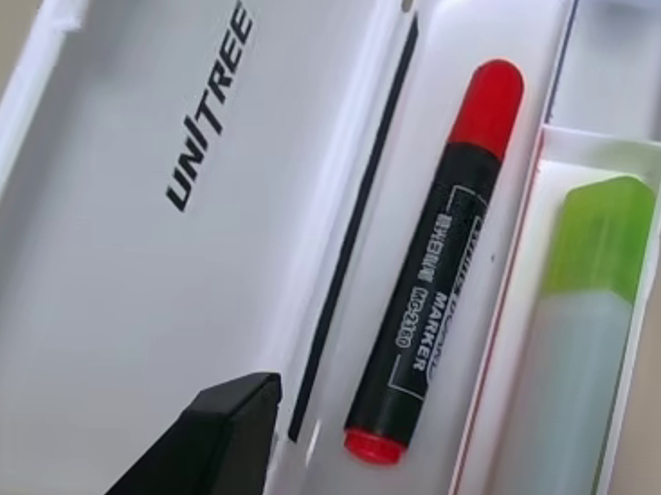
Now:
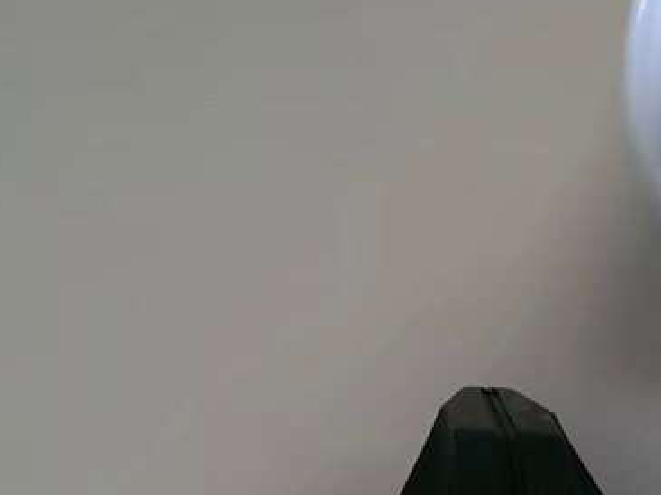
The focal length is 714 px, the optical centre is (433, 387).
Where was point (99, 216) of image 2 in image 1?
out of view
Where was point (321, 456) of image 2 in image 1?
out of view
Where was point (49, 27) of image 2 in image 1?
out of view
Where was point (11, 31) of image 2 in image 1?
out of view
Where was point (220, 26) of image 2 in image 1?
out of view
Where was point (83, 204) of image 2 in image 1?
out of view
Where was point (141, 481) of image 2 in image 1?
out of view
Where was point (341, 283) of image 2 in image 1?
out of view
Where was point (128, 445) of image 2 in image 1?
out of view
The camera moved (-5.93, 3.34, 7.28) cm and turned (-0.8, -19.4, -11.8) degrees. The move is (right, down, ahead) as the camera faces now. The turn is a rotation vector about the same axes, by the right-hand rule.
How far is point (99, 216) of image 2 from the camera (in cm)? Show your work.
Match in image 1: out of view, so can't triangulate
Depth by eye ≈ 22.6 cm
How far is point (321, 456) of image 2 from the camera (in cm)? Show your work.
Match in image 1: out of view, so can't triangulate
Depth by eye ≈ 16.6 cm
